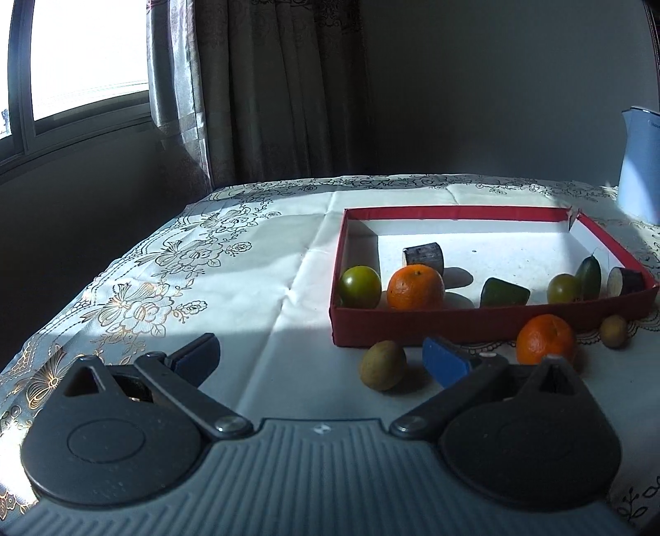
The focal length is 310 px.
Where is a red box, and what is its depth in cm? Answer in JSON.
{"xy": [452, 226], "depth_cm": 33.9}
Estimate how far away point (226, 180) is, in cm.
70.3
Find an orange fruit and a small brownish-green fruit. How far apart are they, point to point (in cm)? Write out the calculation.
Orange fruit: at (416, 285), depth ≈ 20.6 cm
Small brownish-green fruit: at (383, 361), depth ≈ 16.3 cm
Gap in the image plane ≈ 5.0 cm
Depth gap = 20.6 − 16.3 = 4.3 cm
Total distance = √(gap in the image plane² + depth gap²) = √(5.0² + 4.3²) = 6.6 cm
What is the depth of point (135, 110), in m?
0.626
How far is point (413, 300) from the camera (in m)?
0.203
